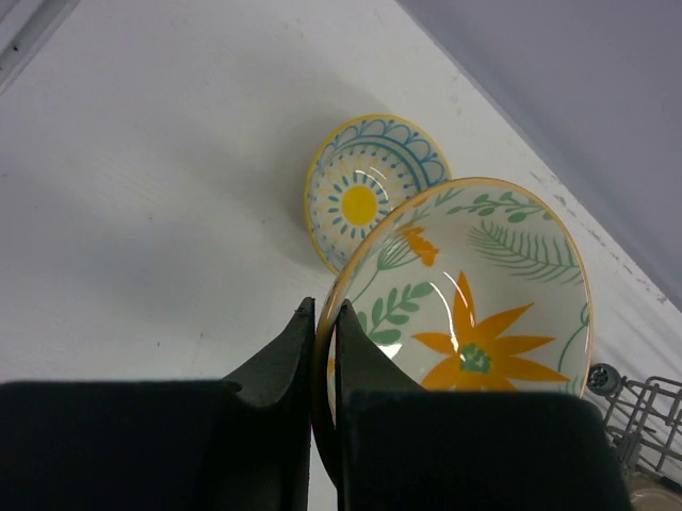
Pixel <281, 269> is more remote from the camera than pixel <488, 376> by 0.132 metres.
Between pixel <317, 26> and pixel <352, 365>, the one more in the foreground is pixel <352, 365>.
Of pixel <311, 155> and pixel <630, 448>, the more distant from the viewpoint is pixel <630, 448>.
Pixel <288, 303> sits 0.321 metres from the camera.
Measured point to point, pixel <281, 269> and pixel <352, 365> are 0.236 metres apart.
